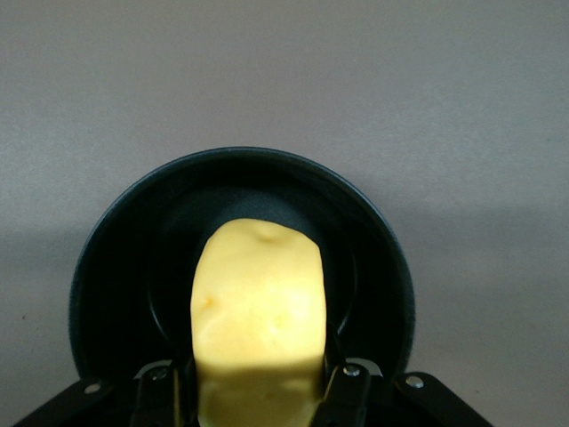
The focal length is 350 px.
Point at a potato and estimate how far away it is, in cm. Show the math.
Position in the image: (259, 307)
Edges: (191, 322), (325, 322)
Apparent size = 325 - 191 = 134 px
Actual size ≈ 5.0 cm
Depth = focal length · actual size / apparent size = 350 · 5.0 / 134 = 13.1 cm
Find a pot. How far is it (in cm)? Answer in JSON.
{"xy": [108, 268], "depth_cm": 18.1}
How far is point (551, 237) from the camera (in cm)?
25.9
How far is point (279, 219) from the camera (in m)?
0.23
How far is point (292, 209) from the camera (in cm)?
22.6
